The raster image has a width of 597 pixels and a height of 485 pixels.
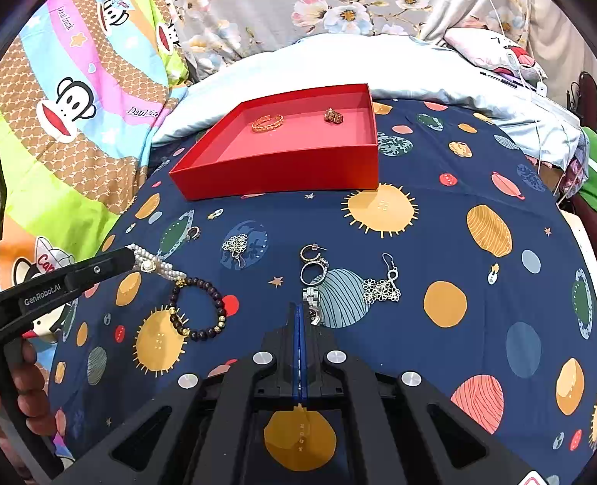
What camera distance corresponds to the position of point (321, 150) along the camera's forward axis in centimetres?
19.9

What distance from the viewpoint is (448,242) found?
169mm

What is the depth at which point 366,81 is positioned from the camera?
381 mm

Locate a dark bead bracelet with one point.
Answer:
[199, 309]

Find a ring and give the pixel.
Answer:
(313, 272)

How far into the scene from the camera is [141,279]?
0.23m

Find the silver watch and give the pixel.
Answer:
(313, 305)

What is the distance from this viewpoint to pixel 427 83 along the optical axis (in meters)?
0.35

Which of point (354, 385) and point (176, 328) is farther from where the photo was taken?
point (176, 328)

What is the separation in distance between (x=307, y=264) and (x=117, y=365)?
8.58 inches

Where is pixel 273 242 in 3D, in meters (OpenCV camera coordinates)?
(-0.023, 0.000, 0.213)

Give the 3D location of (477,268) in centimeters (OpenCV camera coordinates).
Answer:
(14.1, 1.9, 14.9)

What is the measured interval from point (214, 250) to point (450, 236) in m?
0.22

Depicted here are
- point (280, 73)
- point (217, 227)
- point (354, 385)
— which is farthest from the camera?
point (280, 73)

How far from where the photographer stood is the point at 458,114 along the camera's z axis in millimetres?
307

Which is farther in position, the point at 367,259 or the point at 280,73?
the point at 280,73

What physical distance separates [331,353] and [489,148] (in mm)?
351

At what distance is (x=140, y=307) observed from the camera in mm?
203

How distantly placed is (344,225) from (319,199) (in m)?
0.04

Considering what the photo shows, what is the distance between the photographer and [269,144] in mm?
338
